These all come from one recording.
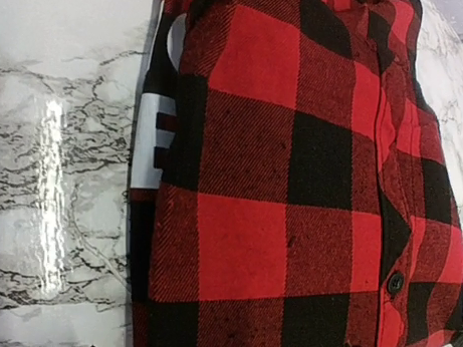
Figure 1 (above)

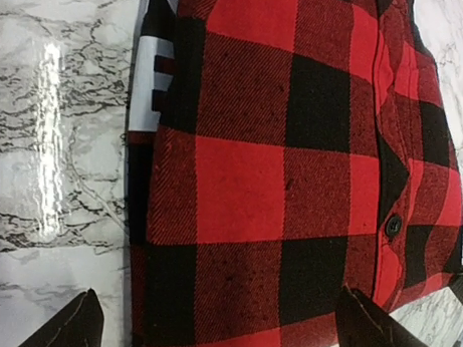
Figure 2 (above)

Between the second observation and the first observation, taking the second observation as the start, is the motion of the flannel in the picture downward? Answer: Yes.
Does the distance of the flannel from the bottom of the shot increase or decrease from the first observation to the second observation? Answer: Increase.
